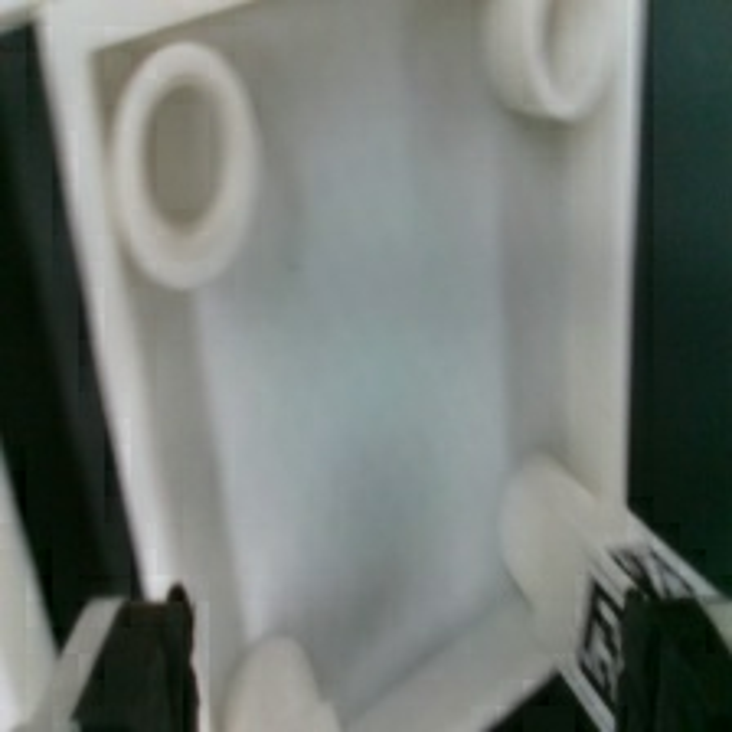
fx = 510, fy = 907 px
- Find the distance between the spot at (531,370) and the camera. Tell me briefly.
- About 212 millimetres.
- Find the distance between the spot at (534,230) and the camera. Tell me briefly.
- About 201 millimetres.
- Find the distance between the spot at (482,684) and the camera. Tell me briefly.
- About 227 millimetres.
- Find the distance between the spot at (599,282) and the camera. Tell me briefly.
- About 212 millimetres.
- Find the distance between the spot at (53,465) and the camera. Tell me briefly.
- About 153 millimetres.
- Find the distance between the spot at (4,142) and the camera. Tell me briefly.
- About 135 millimetres.
